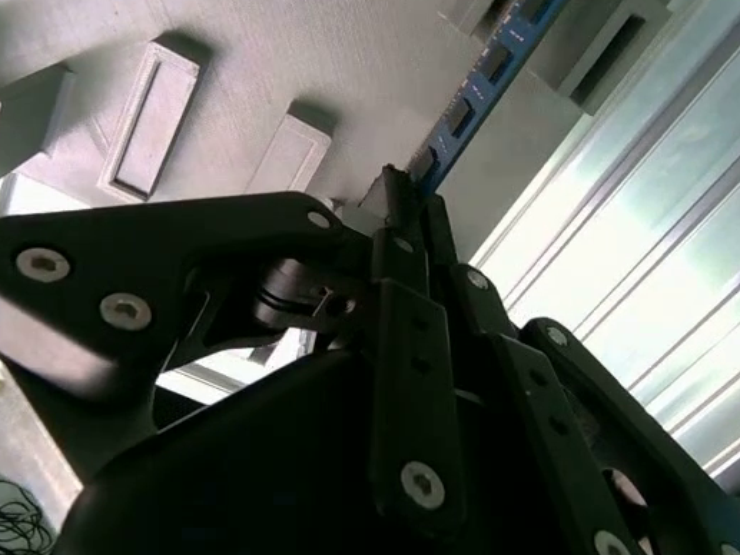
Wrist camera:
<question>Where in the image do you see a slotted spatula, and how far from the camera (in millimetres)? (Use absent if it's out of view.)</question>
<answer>absent</answer>
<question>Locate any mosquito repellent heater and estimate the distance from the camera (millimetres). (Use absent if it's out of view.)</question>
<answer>absent</answer>
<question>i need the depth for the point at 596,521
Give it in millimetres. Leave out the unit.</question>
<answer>72</answer>
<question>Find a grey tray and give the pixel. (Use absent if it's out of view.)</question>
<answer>153,120</answer>
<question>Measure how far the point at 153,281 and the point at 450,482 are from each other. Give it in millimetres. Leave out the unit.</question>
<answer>48</answer>
